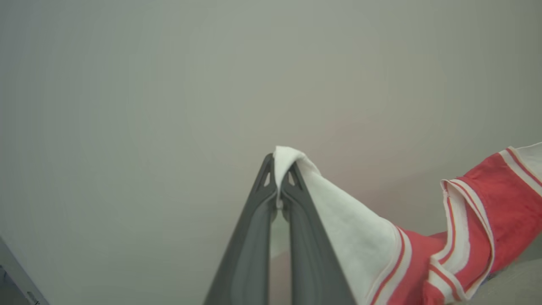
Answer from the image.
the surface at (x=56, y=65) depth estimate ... 0.226 m
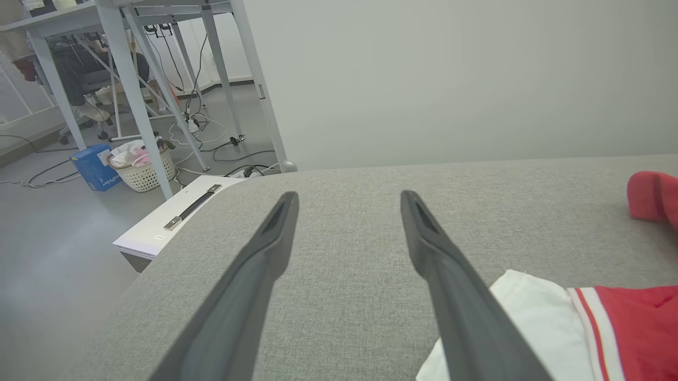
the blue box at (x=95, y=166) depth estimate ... 1.223 m
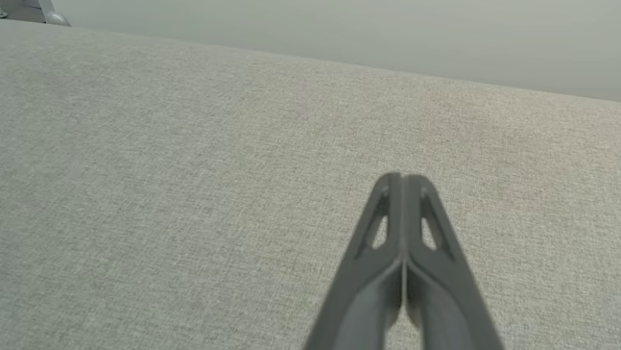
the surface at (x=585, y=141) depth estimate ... 0.348 m
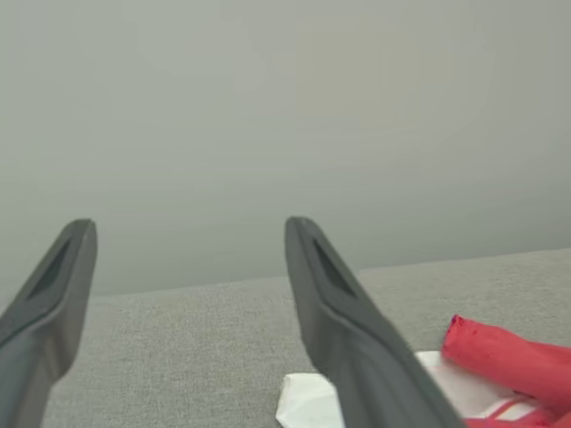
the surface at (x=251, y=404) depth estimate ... 0.307 m
